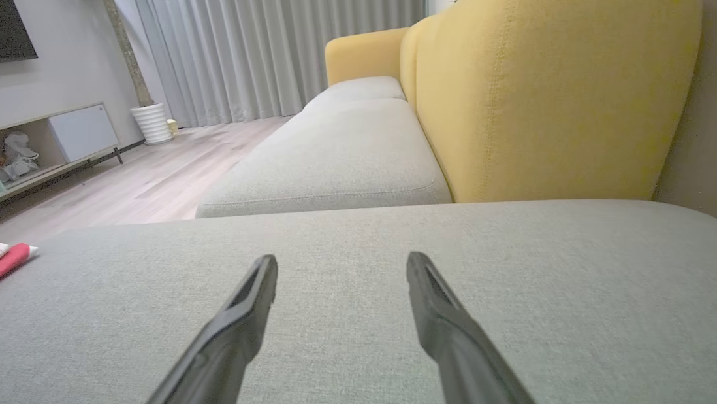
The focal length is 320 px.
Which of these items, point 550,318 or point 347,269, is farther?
point 347,269

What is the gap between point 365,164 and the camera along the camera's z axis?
71.4cm

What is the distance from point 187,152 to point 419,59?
2201mm

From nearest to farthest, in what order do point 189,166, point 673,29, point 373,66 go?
point 673,29 → point 189,166 → point 373,66

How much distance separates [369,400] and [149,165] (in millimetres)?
2878

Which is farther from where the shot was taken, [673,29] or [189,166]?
[189,166]

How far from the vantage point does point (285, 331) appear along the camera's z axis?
0.25 meters

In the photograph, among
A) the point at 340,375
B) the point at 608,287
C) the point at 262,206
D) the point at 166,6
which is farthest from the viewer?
the point at 166,6

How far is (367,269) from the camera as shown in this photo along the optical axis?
12.64 inches

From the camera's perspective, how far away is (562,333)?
0.24m

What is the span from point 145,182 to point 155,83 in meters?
2.26

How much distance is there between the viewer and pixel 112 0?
2874 millimetres

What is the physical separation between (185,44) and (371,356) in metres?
4.38

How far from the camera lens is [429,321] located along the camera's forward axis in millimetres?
83

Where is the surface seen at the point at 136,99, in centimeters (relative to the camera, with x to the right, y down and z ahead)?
(-233.3, -108.2, 332.5)

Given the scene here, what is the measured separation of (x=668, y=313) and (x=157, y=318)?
43.6cm

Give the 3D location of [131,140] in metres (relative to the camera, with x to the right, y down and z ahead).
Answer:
(-2.326, -0.640, 3.201)

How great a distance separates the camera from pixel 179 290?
0.32 m

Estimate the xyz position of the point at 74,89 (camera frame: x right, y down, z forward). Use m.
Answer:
(-2.412, -0.964, 2.622)

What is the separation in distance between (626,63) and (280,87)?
3.73 metres

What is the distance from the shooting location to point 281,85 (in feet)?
12.42

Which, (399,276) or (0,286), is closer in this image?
(399,276)

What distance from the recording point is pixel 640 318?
0.802 feet
